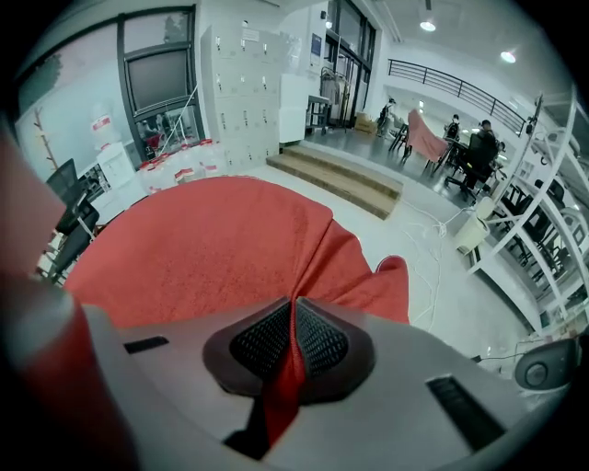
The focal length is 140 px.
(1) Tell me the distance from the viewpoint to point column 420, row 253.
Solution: 0.92 meters
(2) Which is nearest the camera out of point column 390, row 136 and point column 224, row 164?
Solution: point column 224, row 164
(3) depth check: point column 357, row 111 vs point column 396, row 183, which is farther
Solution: point column 357, row 111
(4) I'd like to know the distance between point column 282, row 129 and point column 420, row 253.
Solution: 2.20 meters
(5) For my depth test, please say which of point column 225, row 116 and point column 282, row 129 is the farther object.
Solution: point column 282, row 129
